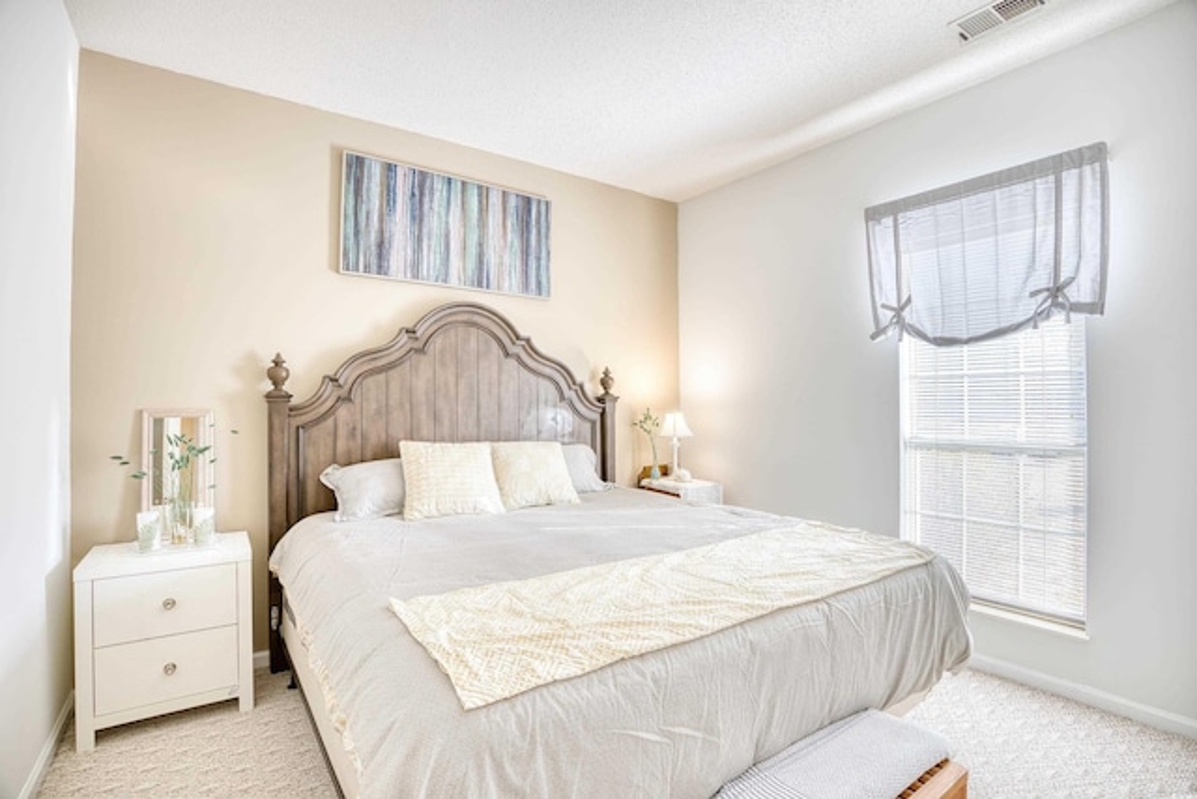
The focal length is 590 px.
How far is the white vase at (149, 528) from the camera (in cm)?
232.2
